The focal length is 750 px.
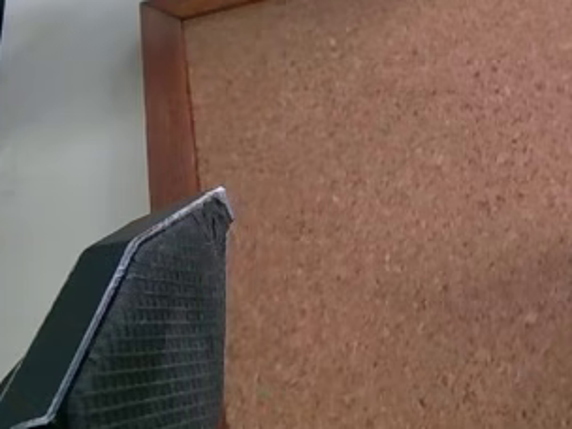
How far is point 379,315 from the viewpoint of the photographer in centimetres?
23.6

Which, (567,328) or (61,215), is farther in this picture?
(61,215)

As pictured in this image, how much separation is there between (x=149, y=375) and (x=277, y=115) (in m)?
0.218

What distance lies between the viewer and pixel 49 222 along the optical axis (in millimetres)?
288

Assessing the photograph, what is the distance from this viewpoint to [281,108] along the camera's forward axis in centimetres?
29.1

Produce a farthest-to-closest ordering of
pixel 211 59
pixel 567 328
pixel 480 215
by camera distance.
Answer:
1. pixel 211 59
2. pixel 480 215
3. pixel 567 328

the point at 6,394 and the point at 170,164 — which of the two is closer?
the point at 6,394

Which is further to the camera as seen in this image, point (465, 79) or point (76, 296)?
point (465, 79)

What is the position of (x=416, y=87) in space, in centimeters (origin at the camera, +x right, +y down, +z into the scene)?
(5.1, -5.0, 28.5)

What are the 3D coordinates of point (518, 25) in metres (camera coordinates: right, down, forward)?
(0.096, -0.079, 0.295)

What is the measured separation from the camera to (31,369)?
69 millimetres

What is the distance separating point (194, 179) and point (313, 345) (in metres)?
0.080

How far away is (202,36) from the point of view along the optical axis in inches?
12.66

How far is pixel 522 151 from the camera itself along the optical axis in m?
0.260

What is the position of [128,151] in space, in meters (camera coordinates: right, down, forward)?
(-0.060, -0.025, 0.300)

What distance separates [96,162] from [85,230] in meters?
0.031

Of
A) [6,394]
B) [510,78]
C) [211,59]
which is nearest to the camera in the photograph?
[6,394]

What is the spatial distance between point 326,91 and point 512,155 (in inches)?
3.07

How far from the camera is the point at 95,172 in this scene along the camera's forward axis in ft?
0.976

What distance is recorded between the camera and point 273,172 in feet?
0.900

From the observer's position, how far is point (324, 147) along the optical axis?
0.906 feet

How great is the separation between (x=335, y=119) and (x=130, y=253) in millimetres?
210
